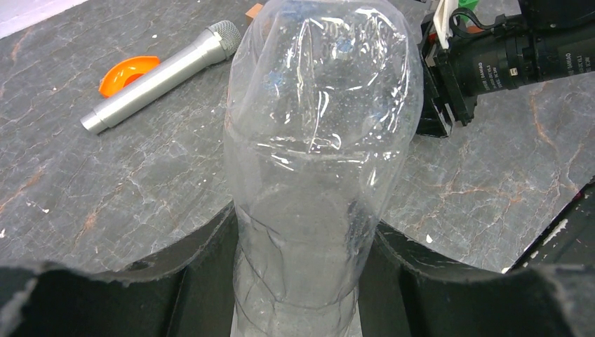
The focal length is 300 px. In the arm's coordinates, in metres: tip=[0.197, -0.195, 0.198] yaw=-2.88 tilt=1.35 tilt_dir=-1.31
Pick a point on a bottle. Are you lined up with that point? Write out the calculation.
Bottle: pixel (325, 98)
Going straight down, the gripper lands at: (298, 207)
Error right in the image ≈ 0.012 m
Error up in the image ≈ 0.017 m
Image right, in the arm's axes = (cos(yaw), sin(yaw)) = (cos(-2.88), sin(-2.88)) = (-0.966, -0.259)
Image up, in the arm's axes = (-sin(yaw), cos(yaw)) = (0.259, -0.966)
Move = error right × image right + error up × image up = 0.012 × (-0.966, -0.259) + 0.017 × (0.259, -0.966) = (-0.007, -0.020) m
Goal = tip + move = (0.197, -0.195) + (-0.007, -0.020) = (0.190, -0.215) m
Distance to move = √((-0.007)² + (-0.020)²) = 0.021 m
Lined up (within 0.02 m)? 0.021 ≥ 0.02, so no
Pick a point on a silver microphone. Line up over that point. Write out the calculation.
Silver microphone: pixel (215, 45)
Going straight down, the gripper lands at: (298, 207)
Error right in the image ≈ -0.115 m
Error up in the image ≈ 0.282 m
Image right, in the arm's axes = (cos(yaw), sin(yaw)) = (cos(-2.88), sin(-2.88)) = (-0.966, -0.259)
Image up, in the arm's axes = (-sin(yaw), cos(yaw)) = (0.259, -0.966)
Move = error right × image right + error up × image up = -0.115 × (-0.966, -0.259) + 0.282 × (0.259, -0.966) = (0.184, -0.243) m
Goal = tip + move = (0.197, -0.195) + (0.184, -0.243) = (0.381, -0.438) m
Distance to move = √(0.184² + (-0.243)²) = 0.305 m
Lined up before the move (within 0.02 m)? 0.305 ≥ 0.02, so no
